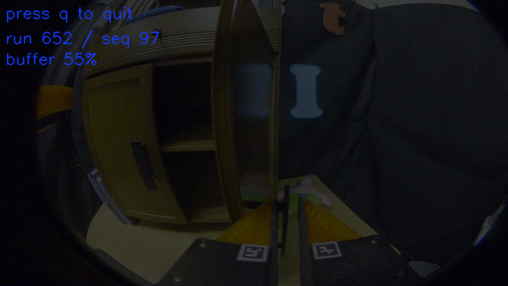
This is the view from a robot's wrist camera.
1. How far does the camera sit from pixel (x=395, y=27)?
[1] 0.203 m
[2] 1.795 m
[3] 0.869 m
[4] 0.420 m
[4]
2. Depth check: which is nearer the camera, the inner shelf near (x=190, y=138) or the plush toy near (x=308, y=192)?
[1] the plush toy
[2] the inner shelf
[2]
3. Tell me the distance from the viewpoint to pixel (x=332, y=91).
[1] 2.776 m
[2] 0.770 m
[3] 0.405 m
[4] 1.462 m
[2]
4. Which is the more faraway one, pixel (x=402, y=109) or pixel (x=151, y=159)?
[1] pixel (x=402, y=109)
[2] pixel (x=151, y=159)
[1]
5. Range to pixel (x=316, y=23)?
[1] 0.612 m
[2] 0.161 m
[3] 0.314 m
[1]
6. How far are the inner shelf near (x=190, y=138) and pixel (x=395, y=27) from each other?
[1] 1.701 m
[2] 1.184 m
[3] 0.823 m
[2]
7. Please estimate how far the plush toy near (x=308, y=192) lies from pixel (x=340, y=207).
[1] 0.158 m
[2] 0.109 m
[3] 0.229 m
[1]
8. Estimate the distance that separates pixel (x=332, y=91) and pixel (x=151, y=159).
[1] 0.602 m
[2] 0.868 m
[2]
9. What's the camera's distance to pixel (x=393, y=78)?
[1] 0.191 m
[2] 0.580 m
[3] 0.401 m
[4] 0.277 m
[2]
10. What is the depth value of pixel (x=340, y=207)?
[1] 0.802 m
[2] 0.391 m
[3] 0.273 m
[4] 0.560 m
[4]
